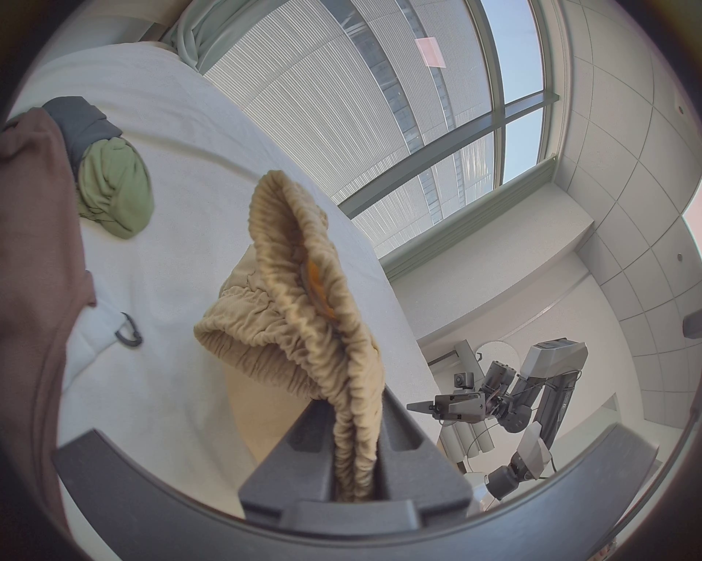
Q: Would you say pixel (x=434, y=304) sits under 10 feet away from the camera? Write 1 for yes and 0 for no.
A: 1
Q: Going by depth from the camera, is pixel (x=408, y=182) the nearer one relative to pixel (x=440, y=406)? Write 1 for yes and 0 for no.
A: 0
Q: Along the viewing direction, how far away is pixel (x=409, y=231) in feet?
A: 6.3
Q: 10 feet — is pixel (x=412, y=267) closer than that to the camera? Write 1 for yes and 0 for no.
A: 1
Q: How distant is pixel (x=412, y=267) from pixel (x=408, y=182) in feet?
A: 3.3
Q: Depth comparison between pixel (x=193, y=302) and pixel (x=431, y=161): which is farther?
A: pixel (x=431, y=161)
